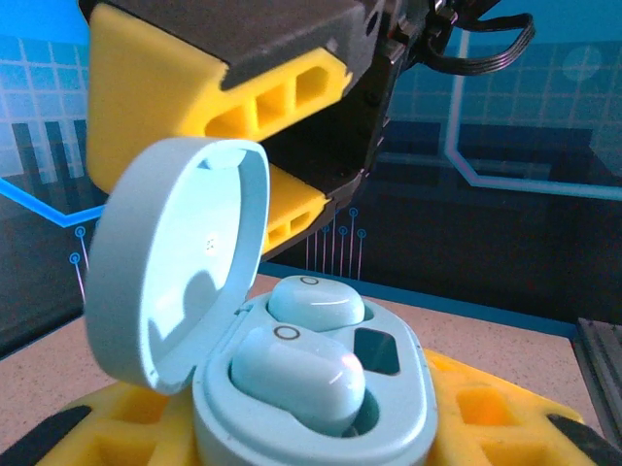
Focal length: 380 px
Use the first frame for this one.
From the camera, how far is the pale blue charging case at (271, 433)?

I'd say 4.7 centimeters.

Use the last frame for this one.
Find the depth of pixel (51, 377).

Close to 46.5 centimeters.

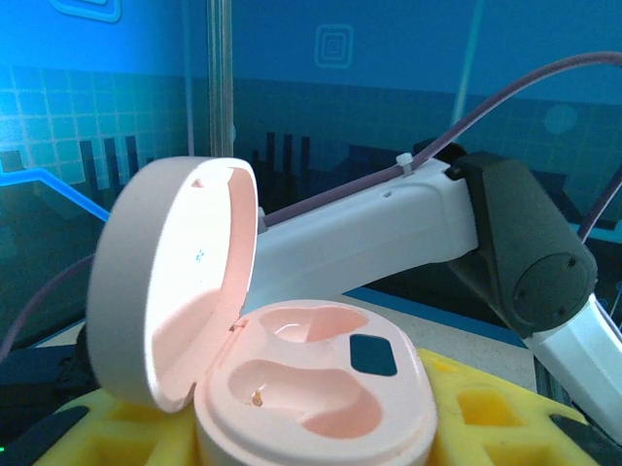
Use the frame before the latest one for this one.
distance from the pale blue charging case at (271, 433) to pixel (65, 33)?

Around 67.6 centimeters.

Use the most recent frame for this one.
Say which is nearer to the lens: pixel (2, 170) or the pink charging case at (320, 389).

Should be the pink charging case at (320, 389).

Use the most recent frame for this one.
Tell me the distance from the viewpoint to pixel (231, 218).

9.0 centimeters from the camera.

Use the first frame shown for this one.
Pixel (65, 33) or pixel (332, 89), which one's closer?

It looks like pixel (332, 89) is nearer.

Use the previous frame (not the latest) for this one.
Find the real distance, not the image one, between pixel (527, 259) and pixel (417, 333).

Just about 22.0 centimeters.

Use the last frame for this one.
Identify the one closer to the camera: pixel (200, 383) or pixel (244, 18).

Pixel (200, 383) is the nearer one.

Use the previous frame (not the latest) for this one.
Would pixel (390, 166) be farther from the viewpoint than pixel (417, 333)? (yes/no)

Yes

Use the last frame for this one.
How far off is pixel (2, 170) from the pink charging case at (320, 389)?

roughly 63.1 centimeters

